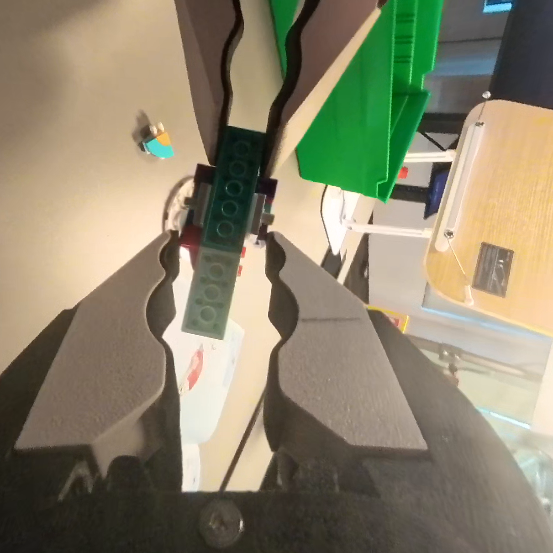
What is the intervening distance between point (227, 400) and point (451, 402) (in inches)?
14.53

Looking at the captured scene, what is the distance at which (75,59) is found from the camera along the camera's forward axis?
0.537ft

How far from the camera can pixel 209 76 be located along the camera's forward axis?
124mm

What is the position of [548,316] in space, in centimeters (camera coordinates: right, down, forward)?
(32.8, 4.8, 51.1)

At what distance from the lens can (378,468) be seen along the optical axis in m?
0.06

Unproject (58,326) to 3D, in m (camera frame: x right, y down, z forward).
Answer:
(-0.053, 0.012, 0.083)

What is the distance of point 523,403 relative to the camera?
17.824 feet

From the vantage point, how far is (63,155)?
0.556ft

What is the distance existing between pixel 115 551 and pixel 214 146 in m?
0.12

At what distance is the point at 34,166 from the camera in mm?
158

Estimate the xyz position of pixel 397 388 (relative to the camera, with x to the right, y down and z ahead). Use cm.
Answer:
(2.3, 2.2, 7.8)

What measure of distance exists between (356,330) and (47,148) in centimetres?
16.4

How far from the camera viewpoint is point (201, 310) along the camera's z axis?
13.1 cm

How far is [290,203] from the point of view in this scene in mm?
448

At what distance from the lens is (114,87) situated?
0.19 m
